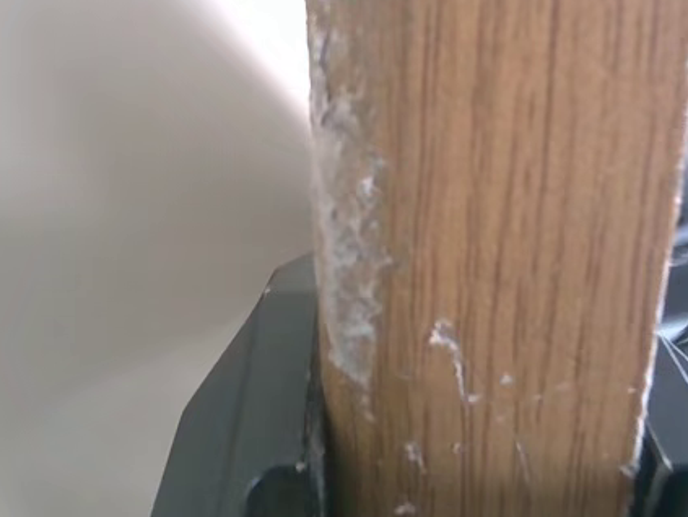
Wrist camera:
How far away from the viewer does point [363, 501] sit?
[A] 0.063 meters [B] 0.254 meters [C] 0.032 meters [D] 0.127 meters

A

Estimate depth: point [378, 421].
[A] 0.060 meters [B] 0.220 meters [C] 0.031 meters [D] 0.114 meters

A

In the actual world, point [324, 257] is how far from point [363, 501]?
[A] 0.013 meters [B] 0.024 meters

B

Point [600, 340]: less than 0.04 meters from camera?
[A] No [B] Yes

A

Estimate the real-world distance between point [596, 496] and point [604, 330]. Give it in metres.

0.016 meters

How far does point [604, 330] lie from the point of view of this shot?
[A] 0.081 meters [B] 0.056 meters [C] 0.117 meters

B

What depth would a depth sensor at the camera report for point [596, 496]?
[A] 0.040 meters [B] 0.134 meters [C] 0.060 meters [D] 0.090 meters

C

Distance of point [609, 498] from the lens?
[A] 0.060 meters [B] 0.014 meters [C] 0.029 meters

A

